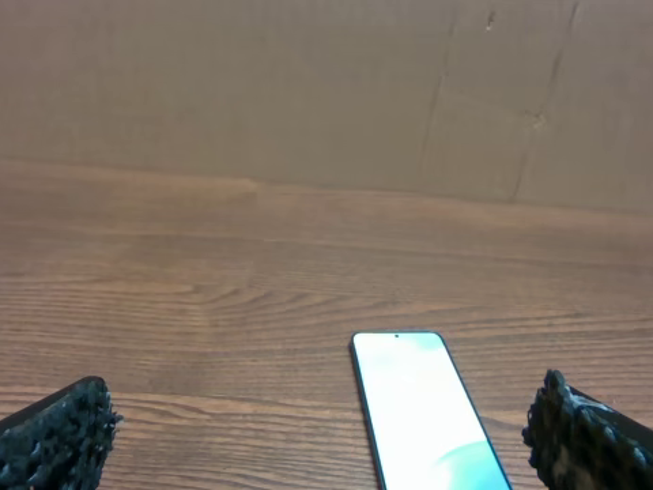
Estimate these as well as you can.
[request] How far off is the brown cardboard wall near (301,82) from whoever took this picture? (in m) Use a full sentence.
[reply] Looking through the camera, the brown cardboard wall near (301,82) is about 0.537m away.
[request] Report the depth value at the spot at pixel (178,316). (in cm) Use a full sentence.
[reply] Seen from the camera, the spot at pixel (178,316) lies at a depth of 36.1cm.
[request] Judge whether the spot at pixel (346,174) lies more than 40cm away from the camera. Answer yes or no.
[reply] Yes.
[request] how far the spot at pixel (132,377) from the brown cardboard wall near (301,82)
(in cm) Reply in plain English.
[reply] Straight-line distance, the spot at pixel (132,377) to the brown cardboard wall near (301,82): 38.6cm.
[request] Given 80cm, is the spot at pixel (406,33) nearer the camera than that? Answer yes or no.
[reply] Yes.
